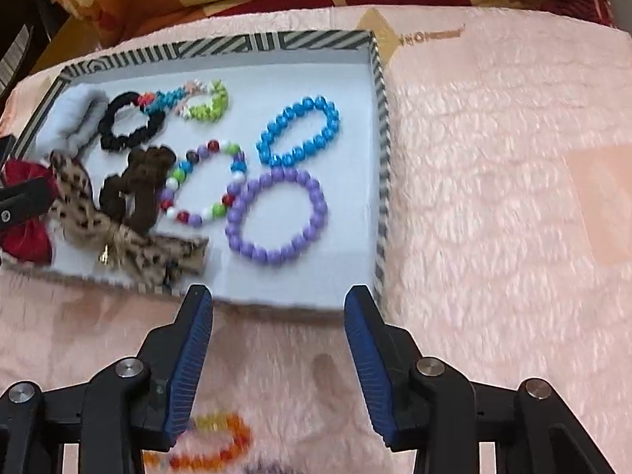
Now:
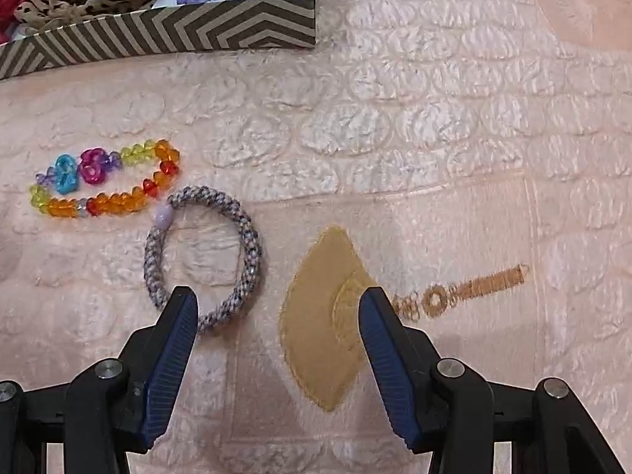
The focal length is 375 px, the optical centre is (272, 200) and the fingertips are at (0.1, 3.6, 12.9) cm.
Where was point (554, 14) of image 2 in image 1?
[595, 226]
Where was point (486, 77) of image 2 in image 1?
[521, 334]
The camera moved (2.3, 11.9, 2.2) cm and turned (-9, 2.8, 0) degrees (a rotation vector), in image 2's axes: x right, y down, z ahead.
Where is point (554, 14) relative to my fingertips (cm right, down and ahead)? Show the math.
In image 1: (595, 226)
Lens distortion: too large to triangulate
Estimated depth ≈ 18.3 cm
Right of the camera ≈ 19.8 cm
Down from the camera ≈ -13.1 cm
From the fingertips = (right, down, depth) - fingertips = (19.8, -13.1, 18.3) - (0.1, 3.6, 12.9) = (19.7, -16.7, 5.4) cm
If I closed now, would that point be between the fingertips? no
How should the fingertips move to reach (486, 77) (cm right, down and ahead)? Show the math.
In image 1: (521, 334)
Lens distortion: too large to triangulate
Estimated depth ≈ 17.1 cm
Right of the camera ≈ 11.6 cm
Down from the camera ≈ -6.7 cm
From the fingertips = (right, down, depth) - fingertips = (11.6, -6.7, 17.1) - (0.1, 3.6, 12.9) = (11.5, -10.3, 4.2) cm
If I closed now, would that point be between the fingertips? no
